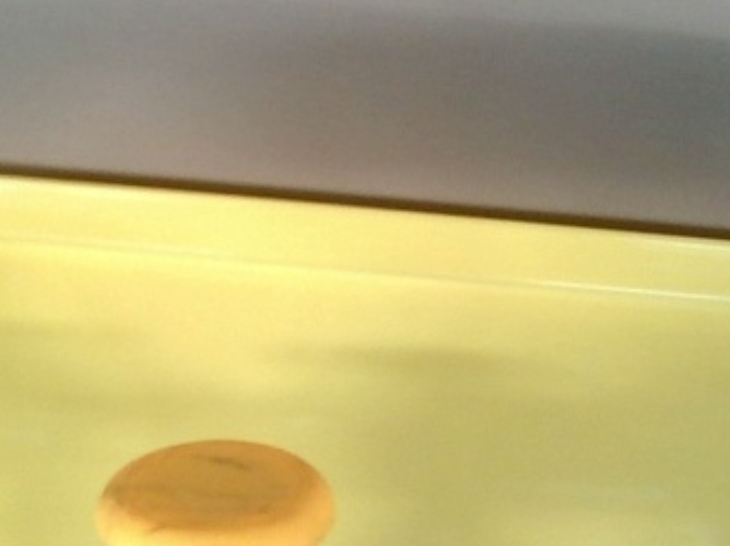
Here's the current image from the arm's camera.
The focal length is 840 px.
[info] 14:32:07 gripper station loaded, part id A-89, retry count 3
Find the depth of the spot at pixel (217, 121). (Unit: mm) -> 198
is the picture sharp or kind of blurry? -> kind of soft and blurry
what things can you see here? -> a yellow surface with a raised edge, a rounded wooden-looking knob, a grey area
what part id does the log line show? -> A-89
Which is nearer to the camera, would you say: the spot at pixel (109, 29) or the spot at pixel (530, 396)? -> spot at pixel (109, 29)
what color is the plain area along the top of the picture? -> it's grey.
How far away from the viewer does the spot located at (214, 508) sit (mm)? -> 125
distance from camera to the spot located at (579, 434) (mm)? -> 232
